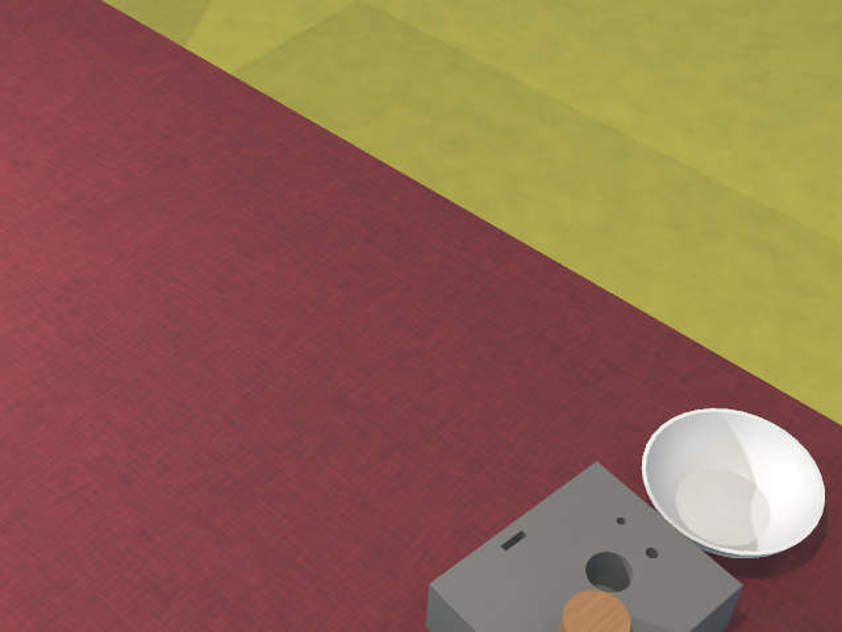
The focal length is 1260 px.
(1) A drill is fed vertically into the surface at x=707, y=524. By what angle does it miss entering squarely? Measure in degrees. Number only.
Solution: 0
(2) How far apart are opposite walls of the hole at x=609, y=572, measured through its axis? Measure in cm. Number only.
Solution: 3
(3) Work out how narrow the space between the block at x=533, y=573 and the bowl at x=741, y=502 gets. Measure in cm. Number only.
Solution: 1
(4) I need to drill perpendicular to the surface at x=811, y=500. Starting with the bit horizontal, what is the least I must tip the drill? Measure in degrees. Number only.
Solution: 27
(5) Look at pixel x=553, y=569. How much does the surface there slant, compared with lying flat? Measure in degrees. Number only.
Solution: 0
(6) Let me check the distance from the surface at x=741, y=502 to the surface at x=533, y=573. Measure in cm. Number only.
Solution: 19
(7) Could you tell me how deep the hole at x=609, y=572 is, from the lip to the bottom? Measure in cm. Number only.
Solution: 4
